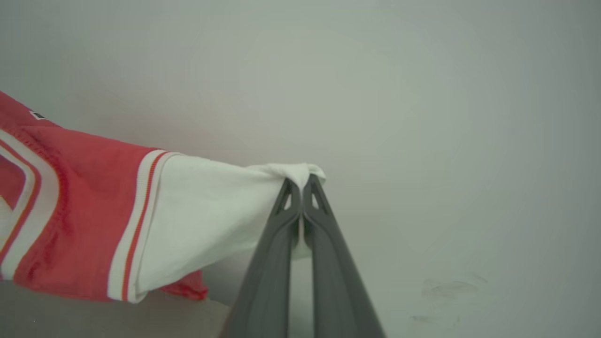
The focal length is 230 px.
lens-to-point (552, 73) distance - 0.22 m
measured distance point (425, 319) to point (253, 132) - 0.44 m
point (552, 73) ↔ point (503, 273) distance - 0.30 m
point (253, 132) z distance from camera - 0.32 m
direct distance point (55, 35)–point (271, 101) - 0.33 m
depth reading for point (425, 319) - 0.40 m
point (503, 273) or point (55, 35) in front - point (55, 35)
